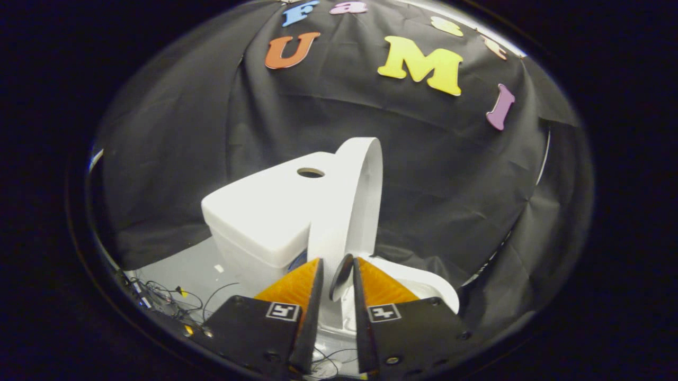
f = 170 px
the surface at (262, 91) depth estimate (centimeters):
82.5
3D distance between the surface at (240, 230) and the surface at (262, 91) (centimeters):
114.8
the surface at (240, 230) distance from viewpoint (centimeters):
12.6
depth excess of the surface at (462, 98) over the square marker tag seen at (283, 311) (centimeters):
50.1
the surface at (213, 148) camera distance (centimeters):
91.6
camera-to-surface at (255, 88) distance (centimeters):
81.3
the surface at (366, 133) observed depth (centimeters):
82.4
